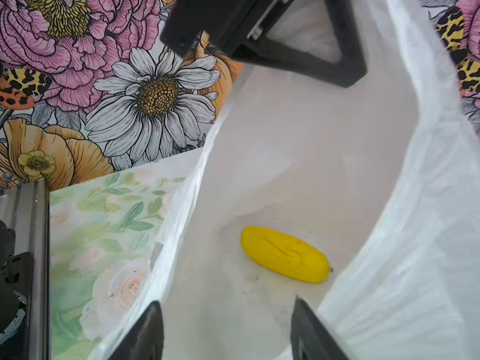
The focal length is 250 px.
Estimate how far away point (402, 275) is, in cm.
9.1
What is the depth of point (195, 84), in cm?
62.5
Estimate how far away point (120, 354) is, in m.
0.067
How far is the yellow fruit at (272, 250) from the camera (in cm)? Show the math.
Actual size ≈ 12.3 cm
Edge pixels: (241, 239), (329, 270)
Size in the image = √((329 - 241)² + (270 - 239)²) = 93 px
Distance = focal length × actual size / size in the image = 250 × 12.3 / 93 = 33.1 cm
